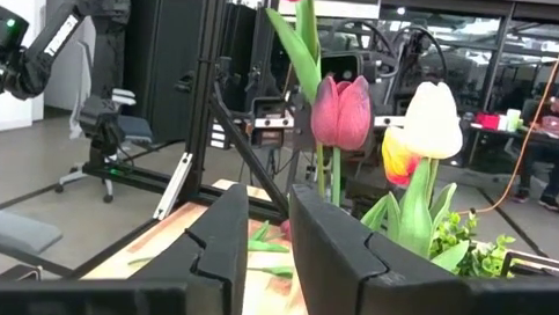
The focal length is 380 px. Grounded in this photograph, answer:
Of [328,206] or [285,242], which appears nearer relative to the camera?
[328,206]

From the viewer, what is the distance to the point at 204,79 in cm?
73.0

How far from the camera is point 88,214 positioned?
7.660 ft

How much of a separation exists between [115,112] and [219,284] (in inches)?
33.54

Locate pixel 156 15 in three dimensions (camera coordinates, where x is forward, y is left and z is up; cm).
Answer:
(325.2, 111.1, 128.4)

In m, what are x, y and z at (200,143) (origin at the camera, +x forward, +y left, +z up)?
(0.762, 0.163, 0.030)

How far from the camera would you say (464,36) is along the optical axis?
4580mm

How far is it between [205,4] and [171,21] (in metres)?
2.927

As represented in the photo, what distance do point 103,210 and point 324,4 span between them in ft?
12.814

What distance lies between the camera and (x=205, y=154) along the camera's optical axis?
0.778 metres

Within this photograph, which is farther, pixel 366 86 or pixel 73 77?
pixel 73 77

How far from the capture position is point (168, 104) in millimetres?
3438

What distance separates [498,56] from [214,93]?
4.619 m

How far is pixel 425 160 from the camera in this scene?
232mm

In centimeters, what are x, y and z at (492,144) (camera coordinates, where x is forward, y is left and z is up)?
(406.0, -215.8, 14.3)

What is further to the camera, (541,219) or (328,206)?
(541,219)

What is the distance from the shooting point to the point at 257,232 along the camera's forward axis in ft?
2.322

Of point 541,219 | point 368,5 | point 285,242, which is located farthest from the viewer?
point 368,5

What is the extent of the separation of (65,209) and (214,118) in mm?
2038

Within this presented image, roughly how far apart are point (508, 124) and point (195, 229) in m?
4.413

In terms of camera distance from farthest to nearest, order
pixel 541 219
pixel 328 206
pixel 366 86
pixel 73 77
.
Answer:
1. pixel 73 77
2. pixel 541 219
3. pixel 366 86
4. pixel 328 206

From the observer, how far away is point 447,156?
22.8 cm

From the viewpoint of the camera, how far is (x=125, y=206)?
253.1 cm
